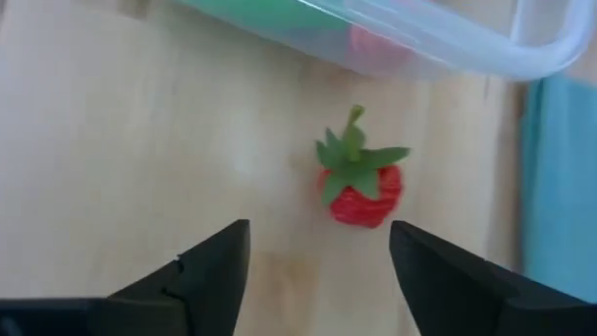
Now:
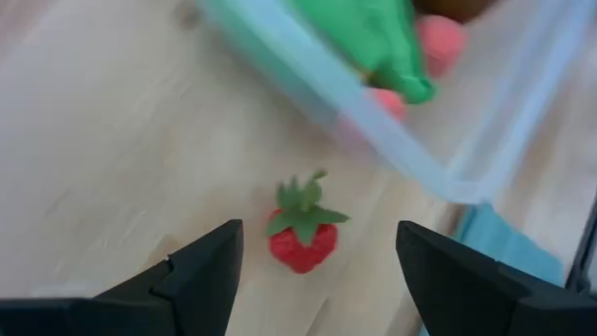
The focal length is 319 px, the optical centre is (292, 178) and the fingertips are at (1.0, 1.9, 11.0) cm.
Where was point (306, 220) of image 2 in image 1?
[363, 170]
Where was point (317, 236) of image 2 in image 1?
[381, 182]
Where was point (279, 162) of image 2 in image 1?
[303, 118]
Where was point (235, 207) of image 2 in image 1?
[278, 185]
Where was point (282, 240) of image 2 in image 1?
[344, 201]
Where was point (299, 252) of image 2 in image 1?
[366, 207]
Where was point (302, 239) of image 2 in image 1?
[366, 191]
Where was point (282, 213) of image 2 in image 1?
[332, 172]
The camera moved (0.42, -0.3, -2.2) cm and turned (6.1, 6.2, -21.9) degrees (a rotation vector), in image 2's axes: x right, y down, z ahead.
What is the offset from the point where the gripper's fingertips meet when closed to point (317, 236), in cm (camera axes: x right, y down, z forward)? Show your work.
Same point in image 1: (381, 182)
Lens distortion: small
Without the rotation = (381, 182) rotated by (-6.1, -6.2, 21.9) degrees = (332, 241)
Disparity in x = 332 - 317 = 15 px
Pixels from centre = 332 - 292 = 40 px
Depth = (focal length × move right - pixels from centre × move ahead) / disparity = (319 × 0.42 - 40 × (-2.2)) / 15 = (133.98 - (-88)) / 15 = 221.98 / 15 = 14.8 cm
Right of the camera = (x - centre x) × depth / focal length = (317 - 292) × 14.8 / 319 = 1.2 cm
Down from the camera = (y - centre y) × depth / focal length = (236 - 178) × 14.8 / 319 = 2.7 cm
From the fingertips = (right, down, depth) - fingertips = (1.2, 2.7, 14.8) - (1.0, 1.9, 11.0) = (0.2, 0.8, 3.8) cm
Is that point where the fingertips would close? no
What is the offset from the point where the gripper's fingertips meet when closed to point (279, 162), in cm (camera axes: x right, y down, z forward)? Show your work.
Same point in image 1: (303, 118)
Lens distortion: small
Without the rotation = (303, 118) rotated by (-6.1, -6.2, 21.9) degrees = (284, 154)
Disparity in y = 154 - 162 = -8 px, too small to triangulate
Depth by eye ≈ 18.6 cm
Right of the camera = (x - centre x) × depth / focal length = (279 - 292) × 18.6 / 319 = -0.8 cm
Down from the camera = (y - centre y) × depth / focal length = (162 - 178) × 18.6 / 319 = -0.9 cm
From the fingertips = (right, down, depth) - fingertips = (-0.8, -0.9, 18.6) - (1.0, 1.9, 11.0) = (-1.8, -2.8, 7.6) cm
Is that point where the fingertips would close? no
